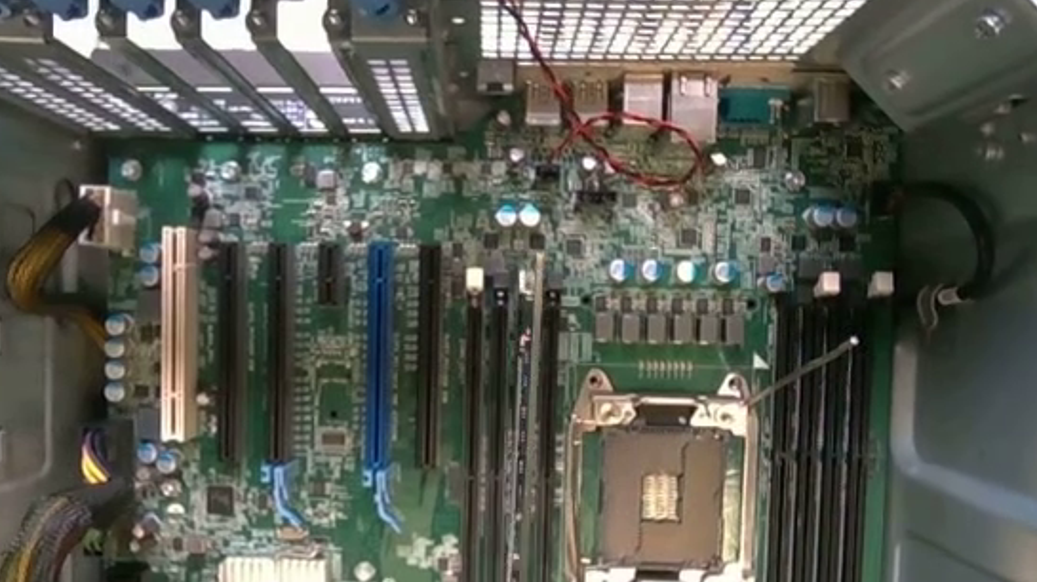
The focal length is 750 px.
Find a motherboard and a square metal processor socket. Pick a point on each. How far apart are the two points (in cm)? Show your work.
Motherboard: at (421, 198), depth ~ 30.8 cm
Square metal processor socket: at (659, 493), depth ~ 30.7 cm
Offset across the image ~ 15.5 cm
Depth offset = 30.8 - 30.7 = 0.1 cm
Total distance = sqrt(offset across the image**2 + depth offset**2) = sqrt(15.5**2 + 0.1**2) = 15.5 cm
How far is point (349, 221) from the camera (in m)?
0.309
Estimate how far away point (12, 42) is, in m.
0.201
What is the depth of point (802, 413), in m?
0.301
